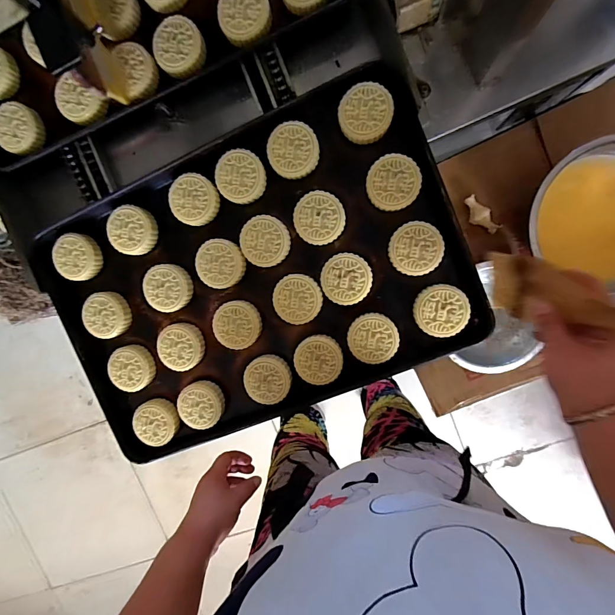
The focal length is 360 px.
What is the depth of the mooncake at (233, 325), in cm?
53.6
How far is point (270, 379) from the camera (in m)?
0.528
